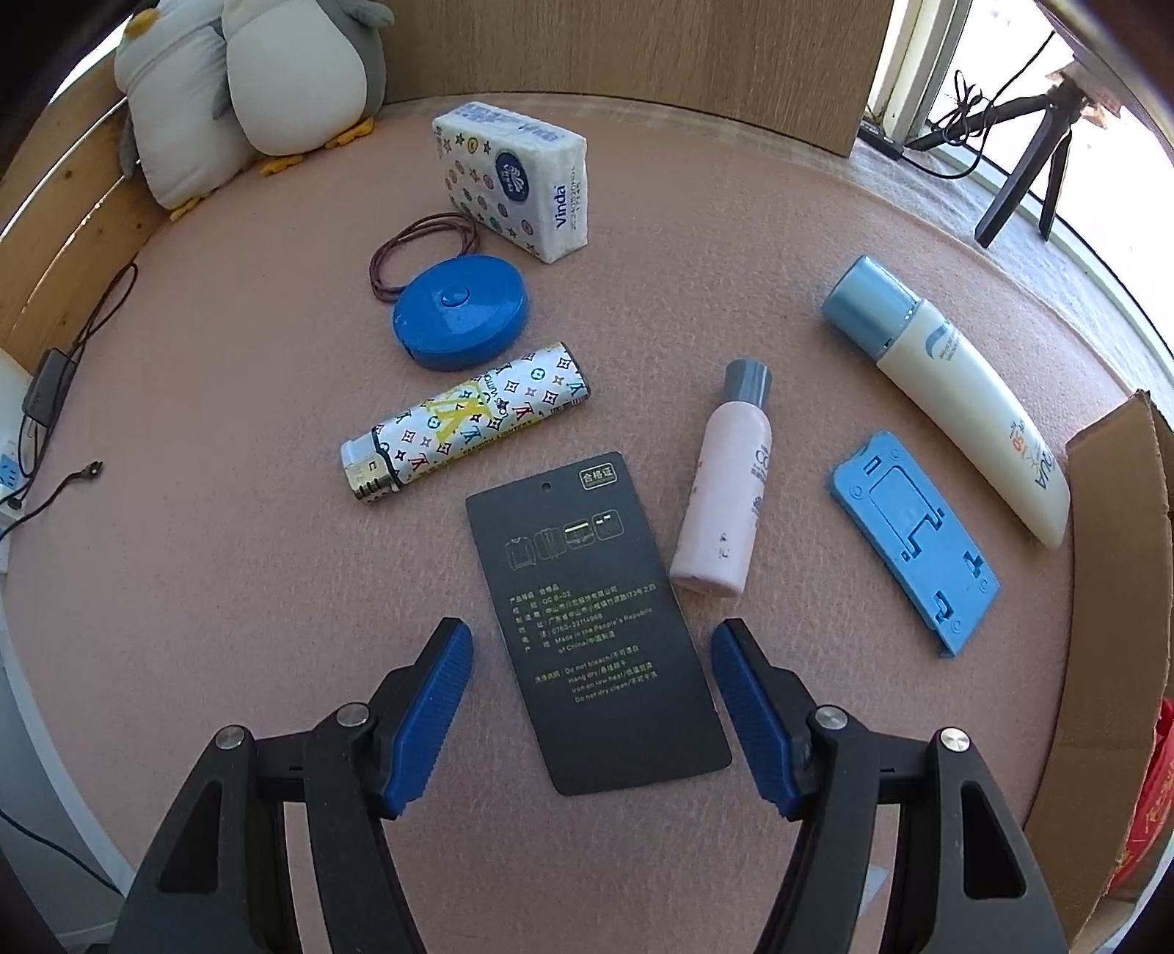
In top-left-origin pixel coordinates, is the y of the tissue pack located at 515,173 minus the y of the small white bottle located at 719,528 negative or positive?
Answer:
Negative
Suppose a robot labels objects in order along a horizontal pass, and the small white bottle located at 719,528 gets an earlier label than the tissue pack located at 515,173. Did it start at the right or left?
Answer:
Right
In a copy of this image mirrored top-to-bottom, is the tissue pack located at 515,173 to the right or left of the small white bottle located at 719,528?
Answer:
Left
